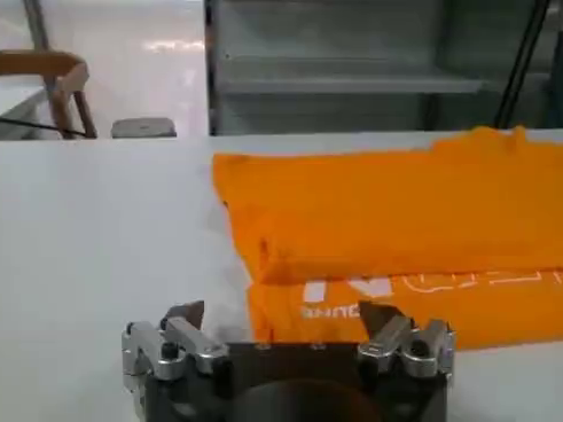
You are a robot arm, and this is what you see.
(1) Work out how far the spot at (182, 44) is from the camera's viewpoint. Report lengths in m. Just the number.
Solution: 1.58
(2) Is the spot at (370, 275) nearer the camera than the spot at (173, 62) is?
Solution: Yes
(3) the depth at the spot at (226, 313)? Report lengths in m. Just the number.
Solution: 0.24
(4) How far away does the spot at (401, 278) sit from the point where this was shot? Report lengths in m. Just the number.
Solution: 0.28
